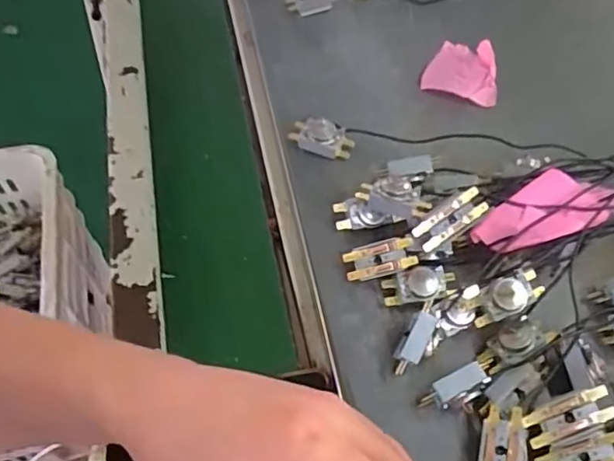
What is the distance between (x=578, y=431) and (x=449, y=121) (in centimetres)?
33.7

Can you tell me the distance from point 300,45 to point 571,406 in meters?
0.460

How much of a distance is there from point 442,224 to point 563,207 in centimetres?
9.9

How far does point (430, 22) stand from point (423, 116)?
147 millimetres

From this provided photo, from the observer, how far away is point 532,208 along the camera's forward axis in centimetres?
44.9

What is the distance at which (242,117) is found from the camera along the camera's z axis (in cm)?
62.9

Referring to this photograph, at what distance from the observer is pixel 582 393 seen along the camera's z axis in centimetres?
36.8

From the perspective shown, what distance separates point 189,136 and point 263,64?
11.5cm

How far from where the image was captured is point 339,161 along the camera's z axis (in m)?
0.546

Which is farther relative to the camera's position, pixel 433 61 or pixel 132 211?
pixel 433 61

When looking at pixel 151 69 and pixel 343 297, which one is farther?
pixel 151 69

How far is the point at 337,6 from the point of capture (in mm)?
681

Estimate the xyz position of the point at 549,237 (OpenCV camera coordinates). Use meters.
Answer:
(0.191, 0.005, 0.438)

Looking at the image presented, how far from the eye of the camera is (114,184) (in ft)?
1.903

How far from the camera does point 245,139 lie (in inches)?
24.43

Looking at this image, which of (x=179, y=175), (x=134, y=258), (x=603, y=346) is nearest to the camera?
(x=603, y=346)

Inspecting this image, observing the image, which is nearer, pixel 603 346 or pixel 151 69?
pixel 603 346

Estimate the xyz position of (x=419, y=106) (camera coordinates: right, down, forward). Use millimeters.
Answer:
(118, -127, 596)

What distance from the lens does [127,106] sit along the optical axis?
64.3cm

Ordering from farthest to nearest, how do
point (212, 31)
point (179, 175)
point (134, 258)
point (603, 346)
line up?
1. point (212, 31)
2. point (179, 175)
3. point (134, 258)
4. point (603, 346)

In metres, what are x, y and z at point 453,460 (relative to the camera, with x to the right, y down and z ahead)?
(0.101, 0.157, 0.383)

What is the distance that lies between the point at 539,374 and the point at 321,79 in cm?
37.7

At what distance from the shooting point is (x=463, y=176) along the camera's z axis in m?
0.496
